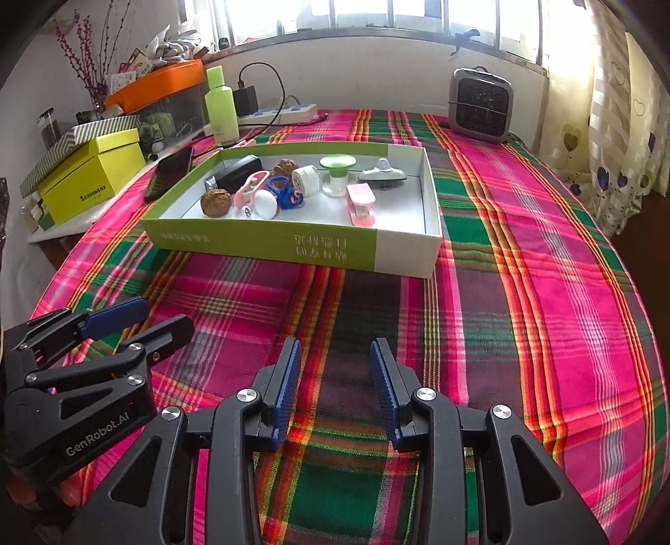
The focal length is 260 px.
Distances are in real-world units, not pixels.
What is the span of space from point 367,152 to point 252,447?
262 mm

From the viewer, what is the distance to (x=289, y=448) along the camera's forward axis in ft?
0.33

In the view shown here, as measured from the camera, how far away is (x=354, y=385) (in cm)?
12.1

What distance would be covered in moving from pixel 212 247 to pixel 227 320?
0.07 metres

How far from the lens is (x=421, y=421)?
70mm

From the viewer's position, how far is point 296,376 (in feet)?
0.33

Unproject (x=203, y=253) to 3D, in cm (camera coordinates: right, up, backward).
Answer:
(-10.6, 2.3, -19.3)

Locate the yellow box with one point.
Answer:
(94,175)

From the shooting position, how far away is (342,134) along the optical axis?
0.36m

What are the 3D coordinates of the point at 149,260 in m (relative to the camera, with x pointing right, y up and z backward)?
(-0.174, 0.020, -0.199)

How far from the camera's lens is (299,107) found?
1.399 ft

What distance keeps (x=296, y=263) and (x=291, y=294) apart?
2.7 cm

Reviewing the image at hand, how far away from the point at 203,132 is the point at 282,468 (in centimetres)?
69.9

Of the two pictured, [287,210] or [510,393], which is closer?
[510,393]

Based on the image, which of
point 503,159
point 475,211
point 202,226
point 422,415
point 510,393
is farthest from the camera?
point 503,159

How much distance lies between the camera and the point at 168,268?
189 millimetres

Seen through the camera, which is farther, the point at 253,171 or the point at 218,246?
the point at 253,171

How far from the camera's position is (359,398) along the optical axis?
0.383 feet
